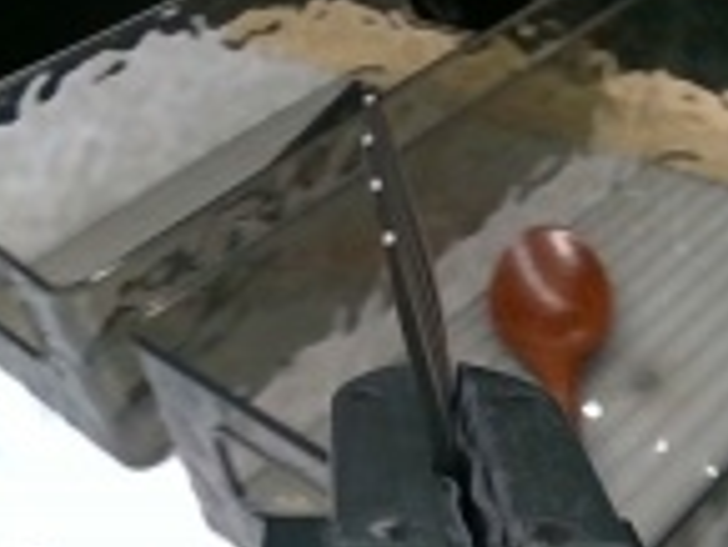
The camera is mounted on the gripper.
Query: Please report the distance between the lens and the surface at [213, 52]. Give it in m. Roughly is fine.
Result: 0.51
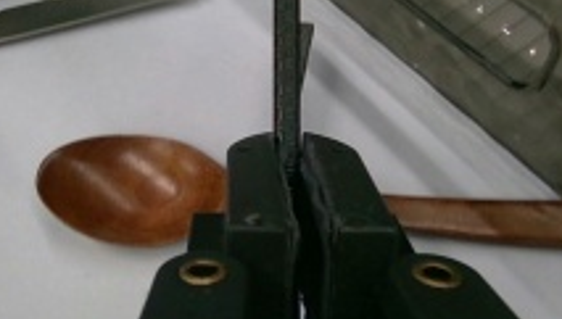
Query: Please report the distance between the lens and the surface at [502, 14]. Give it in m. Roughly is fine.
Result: 0.24
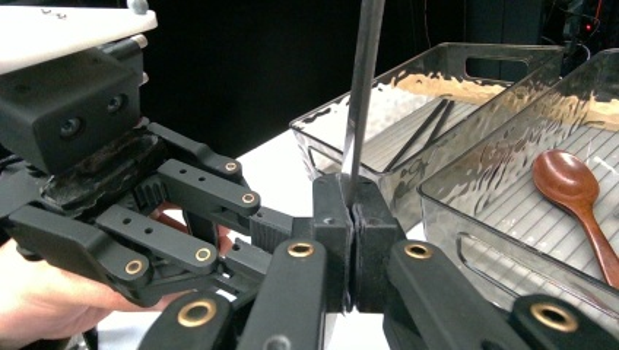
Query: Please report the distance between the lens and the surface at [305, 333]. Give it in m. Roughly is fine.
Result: 0.05
